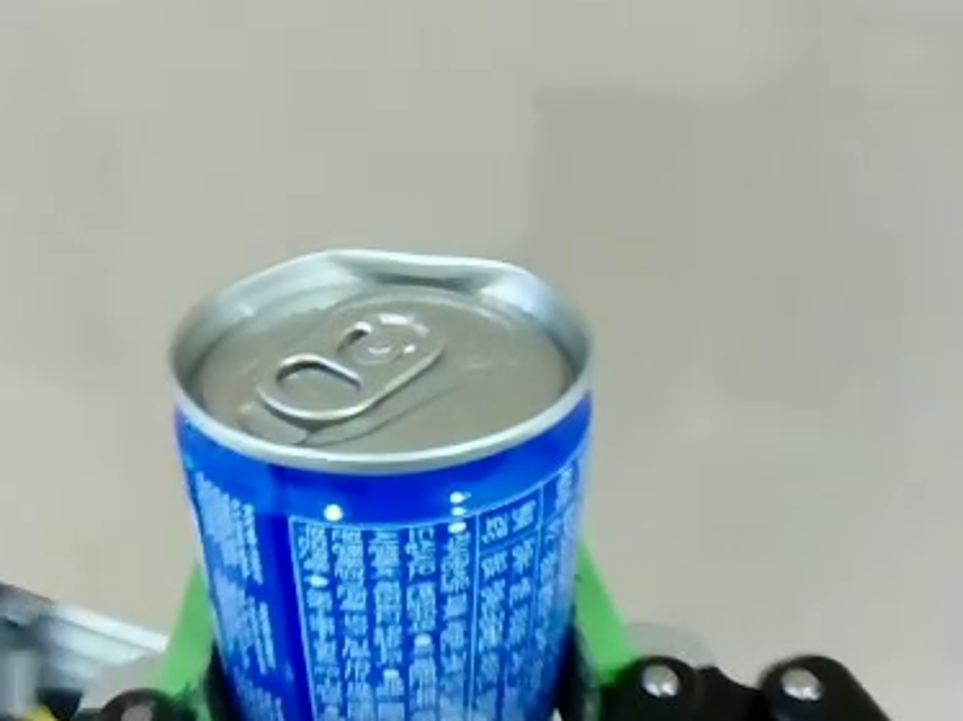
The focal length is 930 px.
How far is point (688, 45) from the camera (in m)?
0.259
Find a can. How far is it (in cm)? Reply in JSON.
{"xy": [384, 426], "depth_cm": 9.9}
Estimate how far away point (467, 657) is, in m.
0.107
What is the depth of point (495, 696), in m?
0.112
